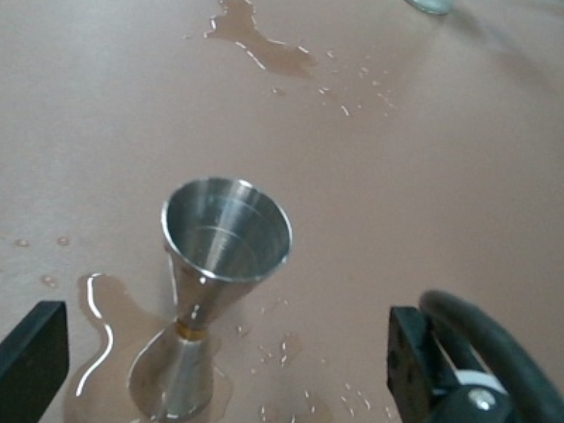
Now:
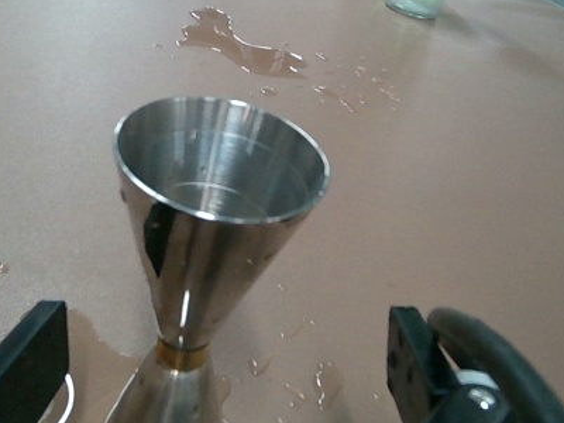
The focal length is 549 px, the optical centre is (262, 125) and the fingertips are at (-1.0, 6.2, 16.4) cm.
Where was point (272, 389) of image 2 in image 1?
[250, 349]
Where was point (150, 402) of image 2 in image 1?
[168, 357]
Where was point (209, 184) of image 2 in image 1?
[220, 228]
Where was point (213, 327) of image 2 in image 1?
[212, 320]
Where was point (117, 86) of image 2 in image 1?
[151, 79]
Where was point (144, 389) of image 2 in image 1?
[165, 348]
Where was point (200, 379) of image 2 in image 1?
[201, 345]
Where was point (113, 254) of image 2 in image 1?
[143, 234]
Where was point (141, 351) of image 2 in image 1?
[163, 314]
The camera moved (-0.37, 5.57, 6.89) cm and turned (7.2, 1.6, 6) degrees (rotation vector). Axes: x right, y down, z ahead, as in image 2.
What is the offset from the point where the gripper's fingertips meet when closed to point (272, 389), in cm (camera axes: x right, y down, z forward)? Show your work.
In image 1: (250, 349)
Lens distortion: small
Without the rotation = (250, 349) rotated by (-7.2, -1.6, -6) degrees = (262, 435)
Disparity in y = 435 − 389 = 46 px
Pixels from centre = 435 − 125 = 310 px
Depth = (focal length × move down − pixels from centre × move ahead) ÷ disparity = (549 × 5.57 − 310 × 6.89) ÷ 46 = (3057.93 − 2135.9) ÷ 46 = 922.03 ÷ 46 = 20.0 cm
Right of the camera = (x − centre x) × depth ÷ focal length = (272 − 262) × 20.0 ÷ 549 = 0.4 cm
Down from the camera = (y − centre y) × depth ÷ focal length = (389 − 125) × 20.0 ÷ 549 = 9.6 cm
From the fingertips = (right, down, depth) − fingertips = (0.4, 9.6, 20.0) − (-1.0, 6.2, 16.4) = (1.4, 3.4, 3.6) cm
Between the fingers? no
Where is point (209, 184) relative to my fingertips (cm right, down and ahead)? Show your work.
In image 1: (220, 228)
Lens distortion: small
Without the rotation = (220, 228) rotated by (-7.2, -1.6, -6) degrees = (218, 307)
Disparity in y = 307 − 184 = 123 px
Pixels from centre = 307 − 125 = 182 px
Depth = (focal length × move down − pixels from centre × move ahead) ÷ disparity = (549 × 5.57 − 182 × 6.89) ÷ 123 = (3057.93 − 1253.98) ÷ 123 = 1803.95 ÷ 123 = 14.7 cm
Right of the camera = (x − centre x) × depth ÷ focal length = (209 − 262) × 14.7 ÷ 549 = -1.4 cm
Down from the camera = (y − centre y) × depth ÷ focal length = (184 − 125) × 14.7 ÷ 549 = 1.6 cm
From the fingertips = (right, down, depth) − fingertips = (-1.4, 1.6, 14.7) − (-1.0, 6.2, 16.4) = (-0.4, -4.6, -1.7) cm
Between the fingers? no
